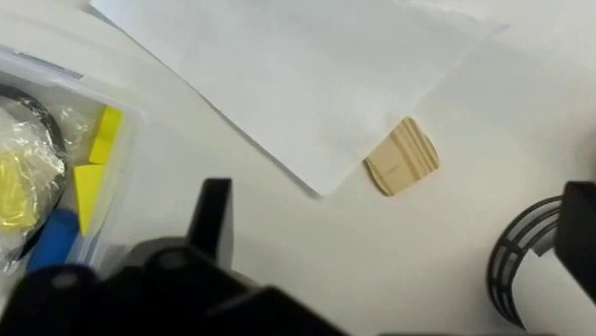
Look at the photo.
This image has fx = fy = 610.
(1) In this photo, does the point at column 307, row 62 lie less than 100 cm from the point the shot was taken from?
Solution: yes
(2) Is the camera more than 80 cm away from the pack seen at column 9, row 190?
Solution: no
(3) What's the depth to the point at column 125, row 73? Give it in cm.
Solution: 51.4 cm
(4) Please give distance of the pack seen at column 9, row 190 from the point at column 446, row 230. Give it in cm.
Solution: 42.0 cm
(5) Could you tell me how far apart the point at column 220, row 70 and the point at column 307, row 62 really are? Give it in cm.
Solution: 7.7 cm
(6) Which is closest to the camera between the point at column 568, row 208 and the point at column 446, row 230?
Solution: the point at column 568, row 208
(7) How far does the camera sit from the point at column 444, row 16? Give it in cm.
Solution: 54.3 cm
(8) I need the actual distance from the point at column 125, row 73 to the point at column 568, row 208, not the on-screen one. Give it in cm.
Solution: 42.7 cm
